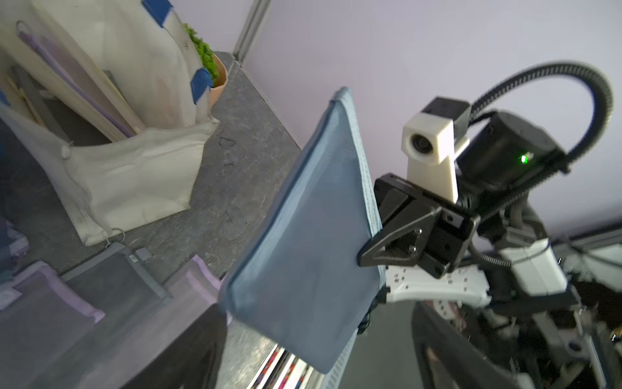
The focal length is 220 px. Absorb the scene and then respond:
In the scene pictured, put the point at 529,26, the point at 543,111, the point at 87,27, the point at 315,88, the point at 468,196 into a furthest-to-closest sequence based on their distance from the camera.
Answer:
the point at 315,88, the point at 543,111, the point at 529,26, the point at 87,27, the point at 468,196

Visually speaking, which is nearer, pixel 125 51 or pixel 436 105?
pixel 436 105

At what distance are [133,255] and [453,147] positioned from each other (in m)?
0.454

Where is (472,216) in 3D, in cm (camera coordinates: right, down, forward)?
(12.8, 1.9, 17.6)

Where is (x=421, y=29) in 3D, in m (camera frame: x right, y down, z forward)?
(0.265, -0.373, 0.536)

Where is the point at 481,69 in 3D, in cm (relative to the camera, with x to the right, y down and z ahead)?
(39.5, -27.0, 51.6)

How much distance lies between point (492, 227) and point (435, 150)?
6.14 inches

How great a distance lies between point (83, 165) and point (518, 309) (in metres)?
0.639

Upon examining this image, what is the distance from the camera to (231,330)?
39.1cm

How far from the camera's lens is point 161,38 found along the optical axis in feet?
1.124

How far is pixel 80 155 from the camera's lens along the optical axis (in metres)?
0.212

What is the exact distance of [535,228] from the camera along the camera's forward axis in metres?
0.250

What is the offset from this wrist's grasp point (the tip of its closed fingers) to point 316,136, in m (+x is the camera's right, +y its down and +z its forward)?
(0.002, -0.078, 0.022)

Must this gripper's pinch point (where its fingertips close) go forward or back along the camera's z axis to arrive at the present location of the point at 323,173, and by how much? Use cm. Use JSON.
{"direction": "forward", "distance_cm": 3.0}

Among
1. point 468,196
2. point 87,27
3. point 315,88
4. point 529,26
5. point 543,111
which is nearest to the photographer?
point 468,196

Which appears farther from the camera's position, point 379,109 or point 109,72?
point 379,109

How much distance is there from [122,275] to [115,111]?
0.744ft

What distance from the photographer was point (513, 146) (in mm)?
182

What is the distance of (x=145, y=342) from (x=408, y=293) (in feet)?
1.463

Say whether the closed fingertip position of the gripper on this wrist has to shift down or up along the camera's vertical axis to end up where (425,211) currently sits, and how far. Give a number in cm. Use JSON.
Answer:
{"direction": "up", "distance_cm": 3.5}

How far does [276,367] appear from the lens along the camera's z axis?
0.413 m

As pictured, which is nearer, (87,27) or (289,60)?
(87,27)

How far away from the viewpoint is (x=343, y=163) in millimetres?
131

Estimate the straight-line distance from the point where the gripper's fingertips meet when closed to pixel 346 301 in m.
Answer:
0.098

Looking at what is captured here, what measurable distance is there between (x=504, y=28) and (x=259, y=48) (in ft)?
2.178

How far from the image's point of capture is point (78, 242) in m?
0.318

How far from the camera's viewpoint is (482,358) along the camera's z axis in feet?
0.216
